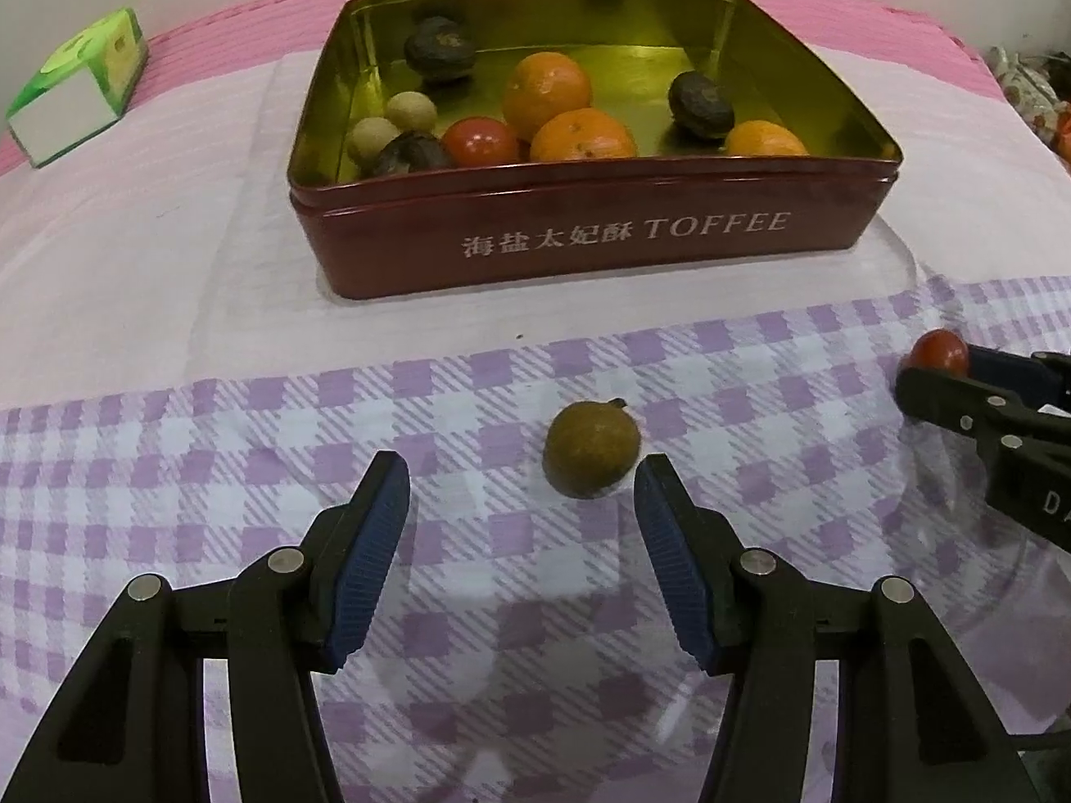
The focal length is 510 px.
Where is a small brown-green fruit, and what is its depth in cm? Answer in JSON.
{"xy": [590, 449], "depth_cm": 12.6}
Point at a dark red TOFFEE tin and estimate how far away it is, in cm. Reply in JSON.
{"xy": [598, 245], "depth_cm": 16.9}
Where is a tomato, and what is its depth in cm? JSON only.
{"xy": [940, 351], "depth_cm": 13.8}
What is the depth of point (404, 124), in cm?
20.3
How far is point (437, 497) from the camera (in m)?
0.139
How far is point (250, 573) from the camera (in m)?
0.069
